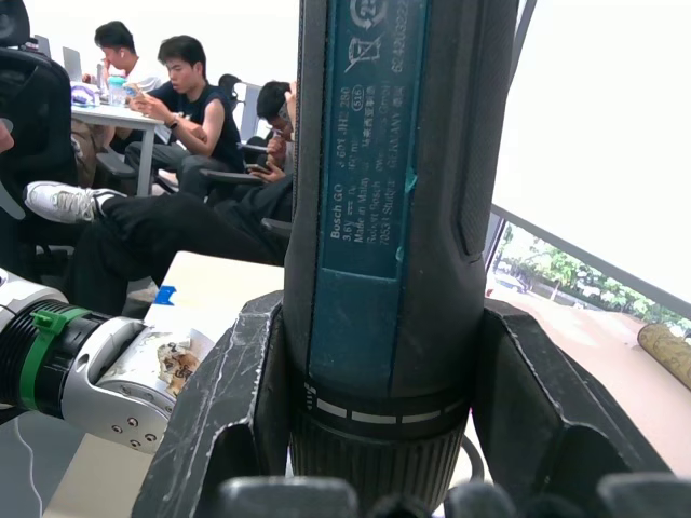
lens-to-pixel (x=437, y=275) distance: 2.6 in
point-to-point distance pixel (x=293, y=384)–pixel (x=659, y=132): 40.3 in
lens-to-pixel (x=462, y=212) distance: 2.6 in
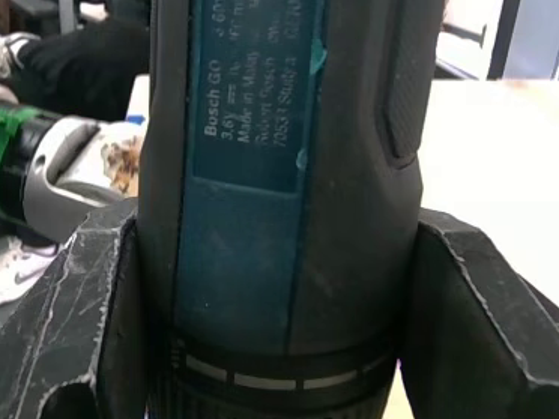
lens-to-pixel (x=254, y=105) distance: 2.5 in
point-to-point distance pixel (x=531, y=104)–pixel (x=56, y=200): 20.6 in
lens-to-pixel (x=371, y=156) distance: 2.7 in
